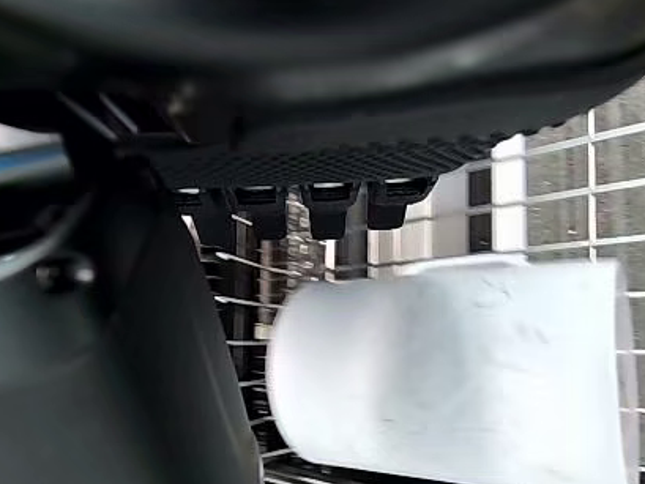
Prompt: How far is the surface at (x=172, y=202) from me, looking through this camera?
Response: around 2.8 in

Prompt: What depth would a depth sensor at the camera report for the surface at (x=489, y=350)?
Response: around 5.5 in

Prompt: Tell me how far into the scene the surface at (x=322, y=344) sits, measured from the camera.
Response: around 6.5 in

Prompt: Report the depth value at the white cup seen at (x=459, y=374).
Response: around 5.7 in

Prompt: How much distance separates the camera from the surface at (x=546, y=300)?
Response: around 5.4 in

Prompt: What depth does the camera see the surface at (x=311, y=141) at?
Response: around 2.6 in

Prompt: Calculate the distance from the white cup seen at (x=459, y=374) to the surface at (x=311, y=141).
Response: around 4.1 in

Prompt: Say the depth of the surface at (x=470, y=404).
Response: around 5.6 in

